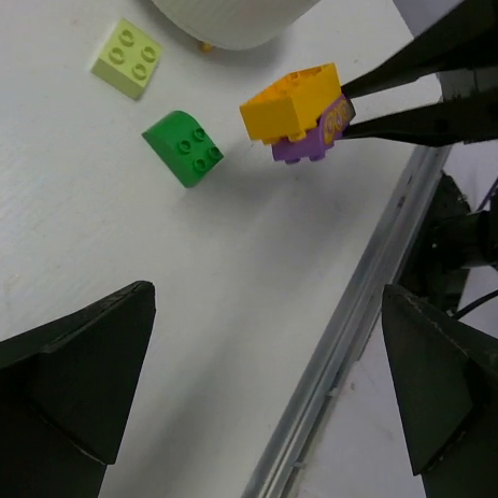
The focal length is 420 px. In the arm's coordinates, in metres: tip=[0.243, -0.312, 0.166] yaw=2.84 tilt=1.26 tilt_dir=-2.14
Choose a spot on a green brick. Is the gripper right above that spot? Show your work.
Green brick: at (178, 138)
Going straight down, the gripper lands at: (119, 322)
Gap right in the image ≈ 0.017 m
Gap up in the image ≈ 0.124 m
Image right, in the arm's axes = (cos(yaw), sin(yaw)) = (cos(2.84), sin(2.84)) = (-0.955, 0.297)
Image up, in the arm's axes = (-sin(yaw), cos(yaw)) = (-0.297, -0.955)
Move = gap right · image right + gap up · image up = 0.017 · (-0.955, 0.297) + 0.124 · (-0.297, -0.955) = (-0.053, -0.113) m
Target = tip + move = (0.243, -0.312) + (-0.053, -0.113) = (0.190, -0.425) m
Length of the move = √((-0.053)² + (-0.113)²) = 0.125 m
Lined up (within 0.02 m)? 0.125 ≥ 0.02, so no
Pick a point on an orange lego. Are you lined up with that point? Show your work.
Orange lego: at (285, 110)
Going straight down, the gripper lands at: (119, 322)
Gap right in the image ≈ 0.027 m
Gap up in the image ≈ 0.098 m
Image right, in the arm's axes = (cos(yaw), sin(yaw)) = (cos(2.84), sin(2.84)) = (-0.955, 0.297)
Image up, in the arm's axes = (-sin(yaw), cos(yaw)) = (-0.297, -0.955)
Move = gap right · image right + gap up · image up = 0.027 · (-0.955, 0.297) + 0.098 · (-0.297, -0.955) = (-0.055, -0.086) m
Target = tip + move = (0.243, -0.312) + (-0.055, -0.086) = (0.188, -0.398) m
Length of the move = √((-0.055)² + (-0.086)²) = 0.102 m
Lined up (within 0.02 m)? 0.102 ≥ 0.02, so no
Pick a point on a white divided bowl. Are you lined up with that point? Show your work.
White divided bowl: at (228, 14)
Going straight down, the gripper lands at: (119, 322)
Gap right in the image ≈ 0.027 m
Gap up in the image ≈ 0.203 m
Image right, in the arm's axes = (cos(yaw), sin(yaw)) = (cos(2.84), sin(2.84)) = (-0.955, 0.297)
Image up, in the arm's axes = (-sin(yaw), cos(yaw)) = (-0.297, -0.955)
Move = gap right · image right + gap up · image up = 0.027 · (-0.955, 0.297) + 0.203 · (-0.297, -0.955) = (-0.086, -0.186) m
Target = tip + move = (0.243, -0.312) + (-0.086, -0.186) = (0.157, -0.498) m
Length of the move = √((-0.086)² + (-0.186)²) = 0.205 m
Lined up (within 0.02 m)? 0.205 ≥ 0.02, so no
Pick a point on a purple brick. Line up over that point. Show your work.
Purple brick: at (322, 138)
Going straight down, the gripper lands at: (119, 322)
Gap right in the image ≈ 0.057 m
Gap up in the image ≈ 0.094 m
Image right, in the arm's axes = (cos(yaw), sin(yaw)) = (cos(2.84), sin(2.84)) = (-0.955, 0.297)
Image up, in the arm's axes = (-sin(yaw), cos(yaw)) = (-0.297, -0.955)
Move = gap right · image right + gap up · image up = 0.057 · (-0.955, 0.297) + 0.094 · (-0.297, -0.955) = (-0.082, -0.073) m
Target = tip + move = (0.243, -0.312) + (-0.082, -0.073) = (0.161, -0.385) m
Length of the move = √((-0.082)² + (-0.073)²) = 0.110 m
Already lined up (within 0.02 m)? 0.110 ≥ 0.02, so no
